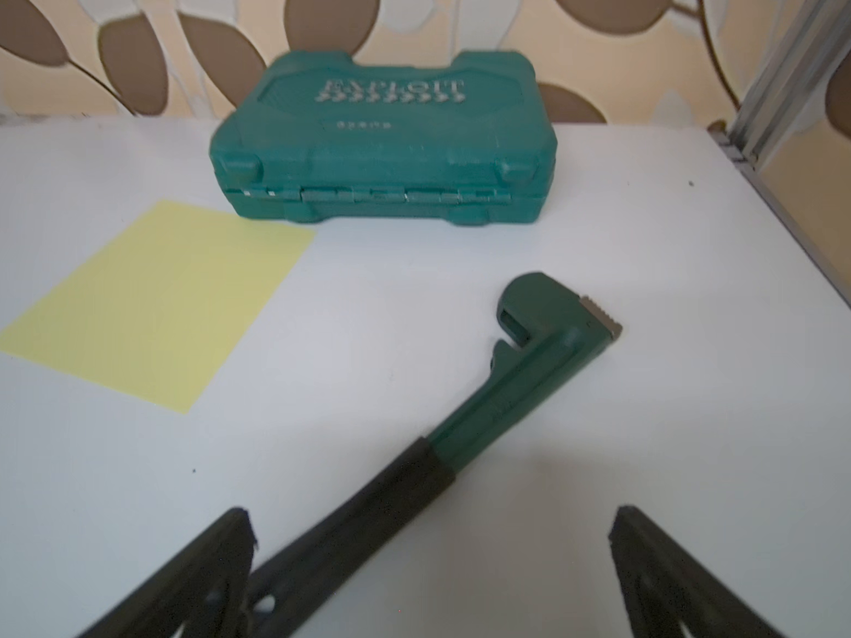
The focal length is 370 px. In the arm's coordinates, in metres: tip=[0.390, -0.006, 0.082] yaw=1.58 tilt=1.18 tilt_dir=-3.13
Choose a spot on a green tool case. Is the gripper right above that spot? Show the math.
Green tool case: at (351, 140)
Spot straight below the gripper: (431, 580)
Gap right in the picture ≈ -0.057 m
Gap up in the picture ≈ 0.233 m
Picture right, in the arm's axes = (cos(yaw), sin(yaw)) = (cos(1.58), sin(1.58)) = (-0.009, 1.000)
Picture up, in the arm's axes = (-sin(yaw), cos(yaw)) = (-1.000, -0.009)
Move = gap right × picture right + gap up × picture up = -0.057 × (-0.009, 1.000) + 0.233 × (-1.000, -0.009) = (-0.232, -0.059) m
Target = tip + move = (0.390, -0.006) + (-0.232, -0.059) = (0.158, -0.065) m
Distance to move = √((-0.232)² + (-0.059)²) = 0.239 m
Lined up (within 0.02 m)? 0.239 ≥ 0.02, so no
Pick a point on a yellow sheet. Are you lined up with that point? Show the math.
Yellow sheet: at (140, 325)
Spot straight below the gripper: (431, 580)
Gap right in the picture ≈ -0.182 m
Gap up in the picture ≈ 0.123 m
Picture right, in the arm's axes = (cos(yaw), sin(yaw)) = (cos(1.58), sin(1.58)) = (-0.009, 1.000)
Picture up, in the arm's axes = (-sin(yaw), cos(yaw)) = (-1.000, -0.009)
Move = gap right × picture right + gap up × picture up = -0.182 × (-0.009, 1.000) + 0.123 × (-1.000, -0.009) = (-0.121, -0.183) m
Target = tip + move = (0.390, -0.006) + (-0.121, -0.183) = (0.269, -0.189) m
Distance to move = √((-0.121)² + (-0.183)²) = 0.219 m
Lined up (within 0.02 m)? 0.219 ≥ 0.02, so no
